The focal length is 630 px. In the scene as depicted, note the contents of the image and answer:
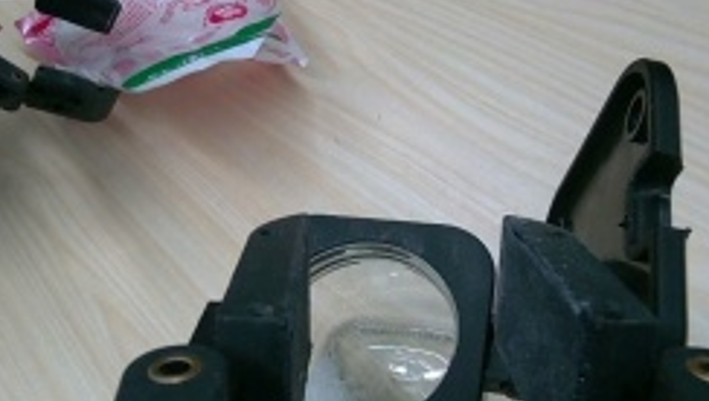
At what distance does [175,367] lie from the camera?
7.1cm

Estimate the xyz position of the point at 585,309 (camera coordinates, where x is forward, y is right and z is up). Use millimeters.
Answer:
(73, 27, -13)

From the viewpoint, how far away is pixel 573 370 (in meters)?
0.073

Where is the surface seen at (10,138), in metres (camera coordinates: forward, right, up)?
(0.379, -0.207, 0.037)

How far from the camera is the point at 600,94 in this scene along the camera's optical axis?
12.22 inches

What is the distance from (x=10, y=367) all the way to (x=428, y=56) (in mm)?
262

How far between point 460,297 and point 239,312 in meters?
0.114

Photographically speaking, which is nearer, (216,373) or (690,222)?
(216,373)

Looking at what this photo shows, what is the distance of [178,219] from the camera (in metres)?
0.320

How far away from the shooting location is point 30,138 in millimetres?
376

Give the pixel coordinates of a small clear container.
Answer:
(385, 344)

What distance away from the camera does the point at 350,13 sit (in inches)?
15.01

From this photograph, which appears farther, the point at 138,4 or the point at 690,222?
the point at 138,4

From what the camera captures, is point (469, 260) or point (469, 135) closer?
point (469, 260)

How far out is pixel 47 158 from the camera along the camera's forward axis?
0.363 metres

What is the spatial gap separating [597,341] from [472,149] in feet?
0.801

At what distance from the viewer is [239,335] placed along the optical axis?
0.240 feet

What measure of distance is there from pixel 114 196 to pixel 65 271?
47 mm
